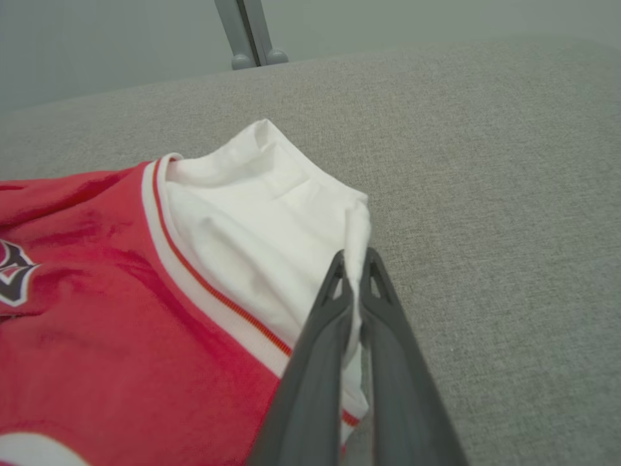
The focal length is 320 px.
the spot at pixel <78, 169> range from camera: 231mm
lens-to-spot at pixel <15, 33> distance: 602mm
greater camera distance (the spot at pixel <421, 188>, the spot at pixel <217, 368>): The spot at pixel <421, 188>
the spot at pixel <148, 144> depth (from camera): 238mm
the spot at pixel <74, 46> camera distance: 624mm
